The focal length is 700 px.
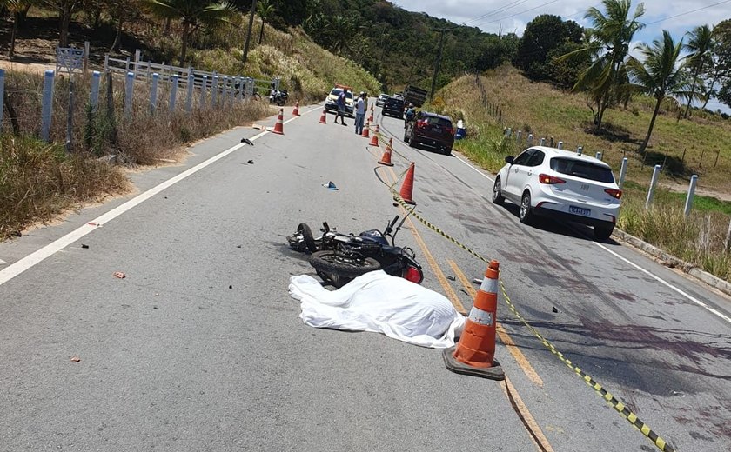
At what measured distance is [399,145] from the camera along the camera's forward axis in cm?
3069

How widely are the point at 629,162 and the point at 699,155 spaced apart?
28.9 ft

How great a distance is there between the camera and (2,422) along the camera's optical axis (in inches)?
149

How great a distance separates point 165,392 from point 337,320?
2.02m

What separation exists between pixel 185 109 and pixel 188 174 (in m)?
8.48

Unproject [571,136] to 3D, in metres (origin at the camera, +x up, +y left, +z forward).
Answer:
(6.27, -14.47, 48.91)

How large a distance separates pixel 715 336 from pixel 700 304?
1840mm

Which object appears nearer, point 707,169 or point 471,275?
point 471,275

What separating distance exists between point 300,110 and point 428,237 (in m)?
33.8

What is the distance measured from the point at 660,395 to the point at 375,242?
318 centimetres

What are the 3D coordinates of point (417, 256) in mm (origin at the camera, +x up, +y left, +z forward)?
(-415, -695, 9344)

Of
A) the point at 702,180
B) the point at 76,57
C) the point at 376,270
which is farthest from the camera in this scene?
the point at 702,180

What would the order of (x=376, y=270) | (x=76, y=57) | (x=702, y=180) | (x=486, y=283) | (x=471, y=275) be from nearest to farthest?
(x=486, y=283), (x=376, y=270), (x=471, y=275), (x=76, y=57), (x=702, y=180)

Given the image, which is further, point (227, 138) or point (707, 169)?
point (707, 169)

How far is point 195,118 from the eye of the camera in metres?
20.2

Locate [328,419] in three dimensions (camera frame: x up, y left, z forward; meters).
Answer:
(-1.21, 0.23, 4.35)

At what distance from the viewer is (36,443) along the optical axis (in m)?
3.62

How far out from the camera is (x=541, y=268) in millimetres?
10305

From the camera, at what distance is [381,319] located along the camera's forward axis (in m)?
6.18

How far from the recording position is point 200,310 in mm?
5973

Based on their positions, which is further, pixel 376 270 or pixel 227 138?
pixel 227 138

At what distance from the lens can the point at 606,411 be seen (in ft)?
17.0

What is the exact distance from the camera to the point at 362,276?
663 cm
